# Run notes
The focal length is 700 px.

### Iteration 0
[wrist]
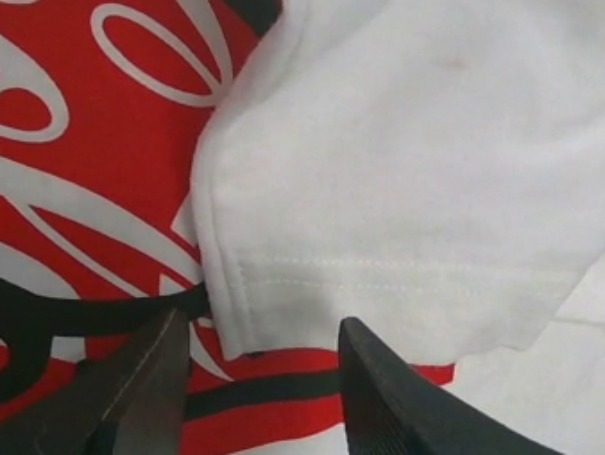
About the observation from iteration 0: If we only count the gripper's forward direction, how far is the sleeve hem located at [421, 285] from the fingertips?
1.6 cm
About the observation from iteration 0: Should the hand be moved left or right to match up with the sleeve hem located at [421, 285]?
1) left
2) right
2) right

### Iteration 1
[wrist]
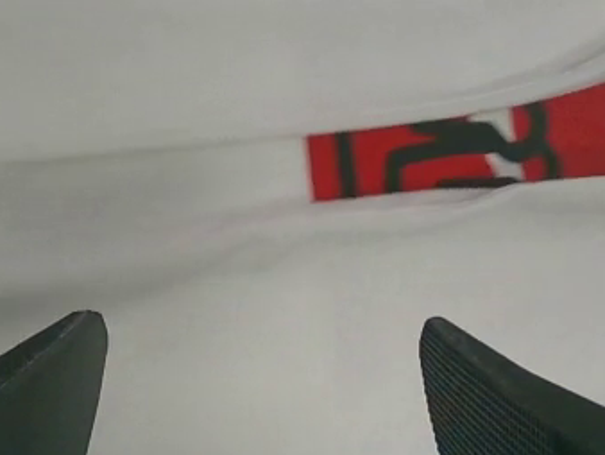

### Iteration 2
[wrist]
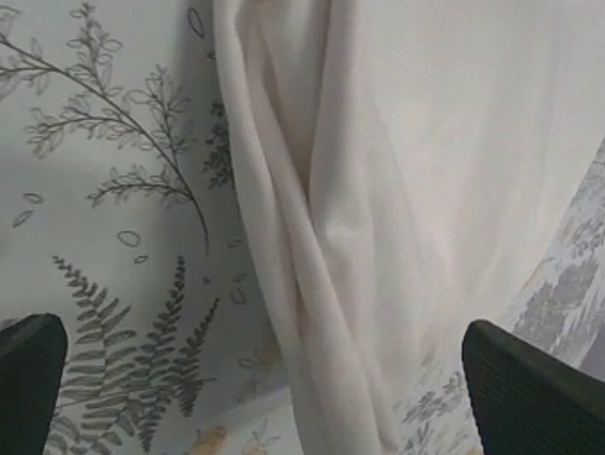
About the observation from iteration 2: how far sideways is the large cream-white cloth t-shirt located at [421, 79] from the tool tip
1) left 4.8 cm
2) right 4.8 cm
2) right 4.8 cm
